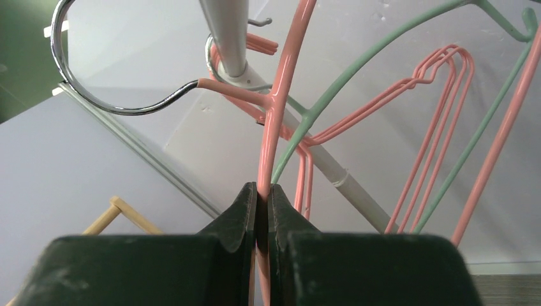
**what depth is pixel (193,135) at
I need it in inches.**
28 inches

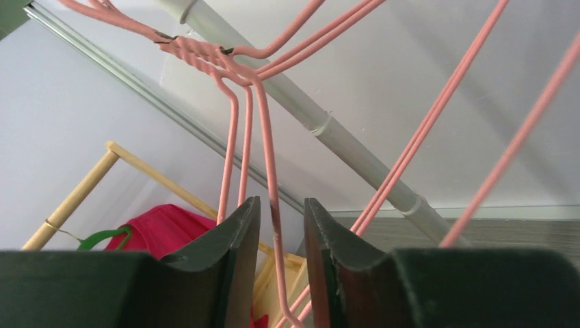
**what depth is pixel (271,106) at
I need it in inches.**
23 inches

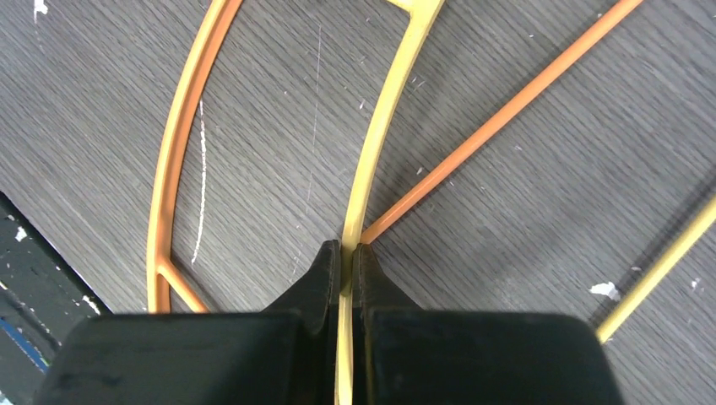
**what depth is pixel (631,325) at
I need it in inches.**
5 inches

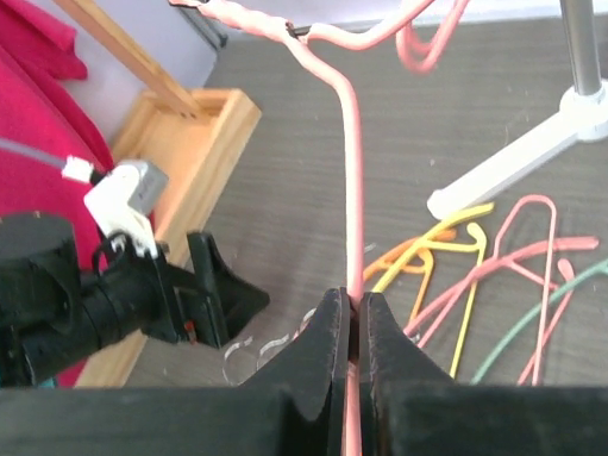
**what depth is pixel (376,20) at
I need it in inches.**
29 inches

